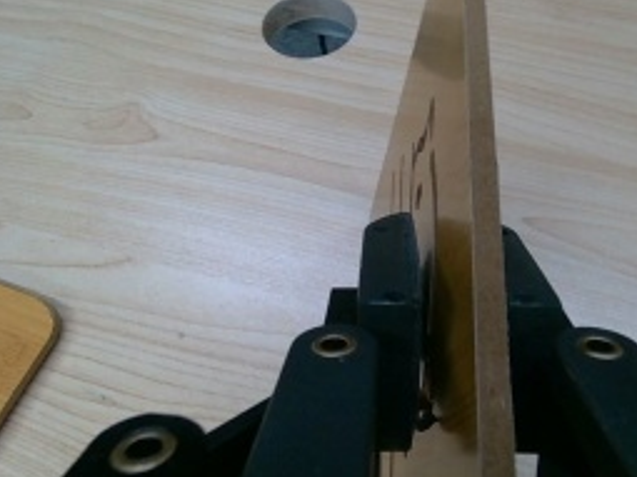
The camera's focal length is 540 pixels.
The range from the camera to pixel [288, 98] is 11 inches.
Measured from the camera, pixel [251, 63] is 11 inches away.
From the lens, pixel [93, 400] is about 8 inches away.
